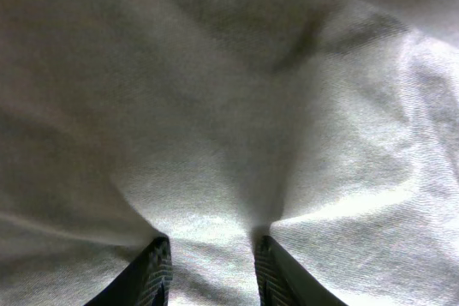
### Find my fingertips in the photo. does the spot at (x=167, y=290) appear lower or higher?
lower

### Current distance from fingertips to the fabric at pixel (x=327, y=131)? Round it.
5 cm

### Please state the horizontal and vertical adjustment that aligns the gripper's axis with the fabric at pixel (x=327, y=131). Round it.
right by 4 cm and up by 4 cm

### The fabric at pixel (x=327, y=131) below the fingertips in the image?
no

